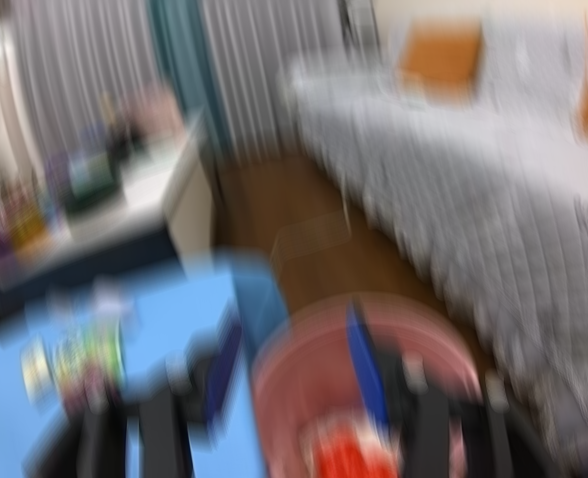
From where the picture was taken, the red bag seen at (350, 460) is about thirty-two centimetres away.
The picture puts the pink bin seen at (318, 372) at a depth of thirty-seven centimetres.
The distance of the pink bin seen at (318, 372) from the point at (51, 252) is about forty-eight centimetres.
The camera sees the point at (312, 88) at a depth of one hundred fifty-one centimetres.
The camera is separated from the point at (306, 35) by one hundred eighty centimetres.
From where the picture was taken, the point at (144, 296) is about thirty-eight centimetres away.
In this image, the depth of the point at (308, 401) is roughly thirty-seven centimetres.
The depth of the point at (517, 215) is thirty-four centimetres.
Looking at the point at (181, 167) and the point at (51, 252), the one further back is the point at (181, 167).
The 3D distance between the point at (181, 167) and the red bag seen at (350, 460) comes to sixty-three centimetres.
